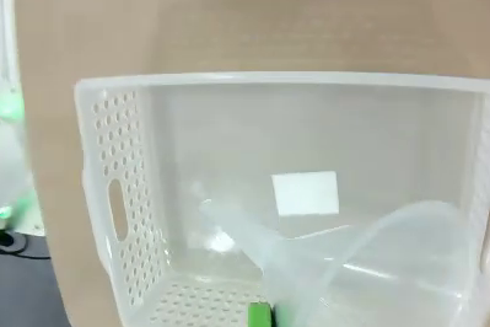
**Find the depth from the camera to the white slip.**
0.354 metres

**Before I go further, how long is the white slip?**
0.050 metres

